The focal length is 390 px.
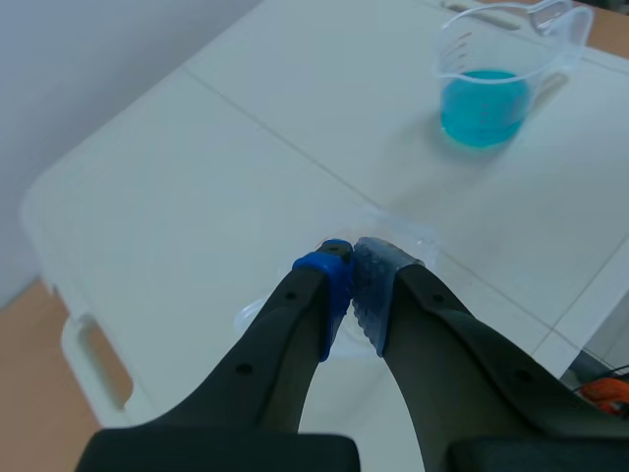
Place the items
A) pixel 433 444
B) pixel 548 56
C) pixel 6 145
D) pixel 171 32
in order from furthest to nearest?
pixel 171 32
pixel 6 145
pixel 548 56
pixel 433 444

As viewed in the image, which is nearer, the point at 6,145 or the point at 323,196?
the point at 323,196

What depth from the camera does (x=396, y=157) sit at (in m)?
0.373

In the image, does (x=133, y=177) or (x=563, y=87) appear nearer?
(x=563, y=87)

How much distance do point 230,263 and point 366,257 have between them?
254 millimetres

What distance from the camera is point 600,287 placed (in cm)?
27.7

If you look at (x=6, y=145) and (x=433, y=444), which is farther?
(x=6, y=145)

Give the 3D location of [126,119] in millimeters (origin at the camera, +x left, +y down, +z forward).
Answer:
(245, -159, 491)

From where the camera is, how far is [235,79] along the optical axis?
48.3 centimetres

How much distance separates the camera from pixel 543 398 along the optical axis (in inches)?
2.42

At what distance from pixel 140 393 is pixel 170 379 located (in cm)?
2.7

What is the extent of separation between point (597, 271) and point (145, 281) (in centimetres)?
37.9

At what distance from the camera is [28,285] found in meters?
0.694

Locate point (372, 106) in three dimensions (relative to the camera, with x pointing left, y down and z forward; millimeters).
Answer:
(-59, -146, 411)

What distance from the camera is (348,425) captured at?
0.887 ft

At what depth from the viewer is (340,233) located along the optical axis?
34.6cm

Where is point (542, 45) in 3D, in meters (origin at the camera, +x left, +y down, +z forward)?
(-0.187, -0.165, 0.319)

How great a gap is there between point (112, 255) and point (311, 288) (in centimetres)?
35.8

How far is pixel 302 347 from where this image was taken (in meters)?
0.087

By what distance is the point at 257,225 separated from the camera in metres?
0.370

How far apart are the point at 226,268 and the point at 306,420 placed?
150 millimetres

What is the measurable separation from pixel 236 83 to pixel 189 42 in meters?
0.254

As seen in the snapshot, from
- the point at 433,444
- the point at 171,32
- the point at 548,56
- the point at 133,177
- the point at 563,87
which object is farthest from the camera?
the point at 171,32
